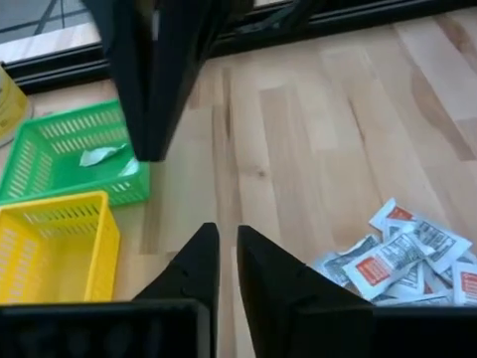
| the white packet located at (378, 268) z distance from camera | 23.5 centimetres. |
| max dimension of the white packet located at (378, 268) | 5.7 centimetres. |
